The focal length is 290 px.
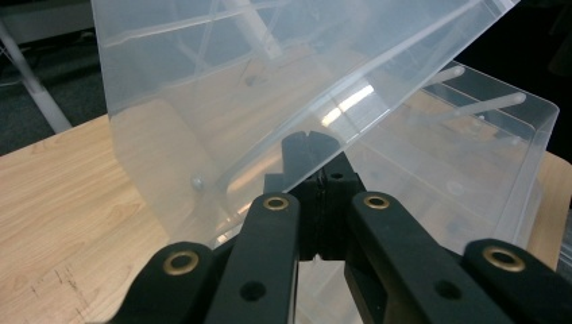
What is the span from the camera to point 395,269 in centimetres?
5.5

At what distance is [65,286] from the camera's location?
28.1cm

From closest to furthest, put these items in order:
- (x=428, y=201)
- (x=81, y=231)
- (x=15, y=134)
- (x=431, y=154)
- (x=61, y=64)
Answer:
(x=81, y=231) → (x=428, y=201) → (x=431, y=154) → (x=15, y=134) → (x=61, y=64)

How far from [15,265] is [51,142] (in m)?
0.18

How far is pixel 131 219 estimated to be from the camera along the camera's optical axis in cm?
33.7

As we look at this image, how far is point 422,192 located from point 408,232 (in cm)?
35.7

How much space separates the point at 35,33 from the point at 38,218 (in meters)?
1.43

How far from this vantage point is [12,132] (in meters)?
1.24

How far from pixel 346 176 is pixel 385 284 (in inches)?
1.47

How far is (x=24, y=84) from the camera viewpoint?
1363mm

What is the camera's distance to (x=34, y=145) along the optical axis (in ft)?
1.29

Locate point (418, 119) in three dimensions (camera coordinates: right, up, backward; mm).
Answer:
(219, 70, -481)

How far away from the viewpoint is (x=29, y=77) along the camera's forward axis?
132.5 cm

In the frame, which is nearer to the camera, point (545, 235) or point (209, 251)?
point (209, 251)

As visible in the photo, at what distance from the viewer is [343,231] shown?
90 millimetres

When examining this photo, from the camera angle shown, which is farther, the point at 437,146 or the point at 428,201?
the point at 437,146

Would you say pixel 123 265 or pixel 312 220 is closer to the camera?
pixel 312 220

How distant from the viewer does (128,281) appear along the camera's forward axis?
29.0 cm

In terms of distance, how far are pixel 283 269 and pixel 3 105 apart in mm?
1849

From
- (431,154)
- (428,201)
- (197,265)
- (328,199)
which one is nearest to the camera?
(197,265)

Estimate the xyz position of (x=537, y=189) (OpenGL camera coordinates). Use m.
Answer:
(0.383, -0.042, -0.442)

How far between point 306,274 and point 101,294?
0.20 metres

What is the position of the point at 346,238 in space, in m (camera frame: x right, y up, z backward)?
(0.018, -0.023, -0.089)
